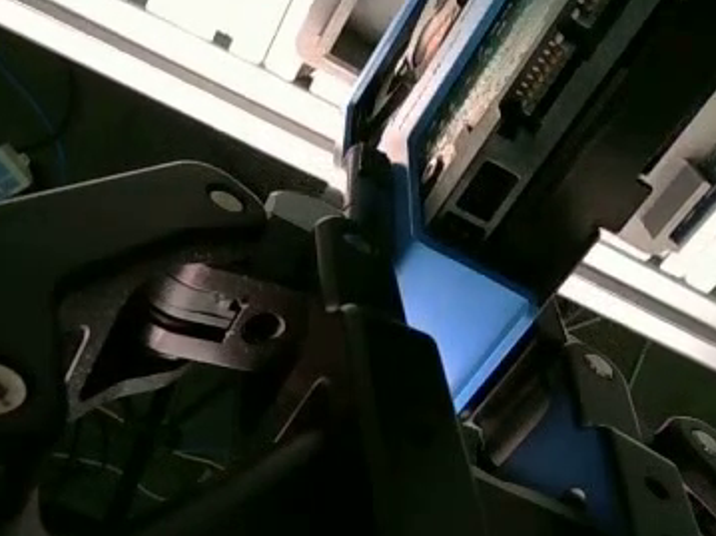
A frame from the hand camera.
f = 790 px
- The spot at pixel (x=709, y=48) or the spot at pixel (x=148, y=12): which one is nearer the camera?
(A) the spot at pixel (x=148, y=12)
(B) the spot at pixel (x=709, y=48)
- B
- Guess how far the spot at pixel (x=184, y=317) is from the lens.
(A) 10.6 cm
(B) 6.6 cm
(C) 4.1 cm
(D) 17.1 cm
- A
- If I'm looking through this camera, how far away is the spot at pixel (x=553, y=216)?
(A) 12.3 cm
(B) 26.4 cm
- A
- What depth does the camera see the spot at pixel (x=148, y=136) at?
(A) 246.7 cm
(B) 126.3 cm
- B
- Could you check which is nearer to the camera, the spot at pixel (x=597, y=523) or the spot at pixel (x=290, y=218)?
(A) the spot at pixel (x=290, y=218)
(B) the spot at pixel (x=597, y=523)
- B
